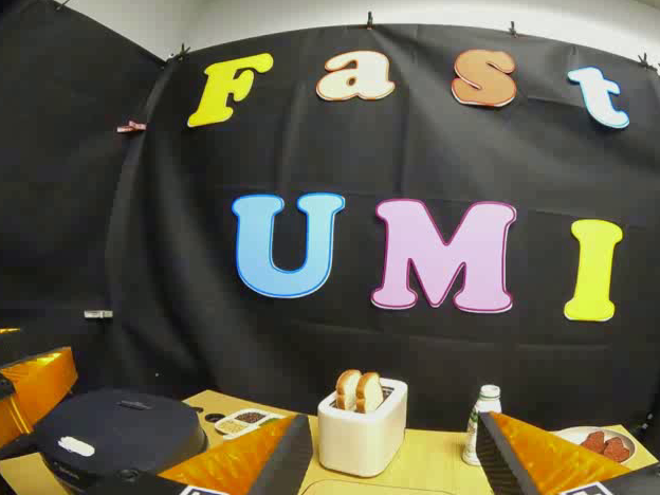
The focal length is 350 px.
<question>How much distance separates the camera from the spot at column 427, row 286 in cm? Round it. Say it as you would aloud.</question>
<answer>Eighty-three centimetres.</answer>
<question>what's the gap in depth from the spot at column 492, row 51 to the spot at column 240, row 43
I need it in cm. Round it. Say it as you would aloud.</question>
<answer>Nineteen centimetres.</answer>
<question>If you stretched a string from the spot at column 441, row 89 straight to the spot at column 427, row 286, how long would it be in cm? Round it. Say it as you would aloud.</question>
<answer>Sixty-seven centimetres.</answer>
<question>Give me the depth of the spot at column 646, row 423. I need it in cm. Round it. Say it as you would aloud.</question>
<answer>Fifty-eight centimetres.</answer>
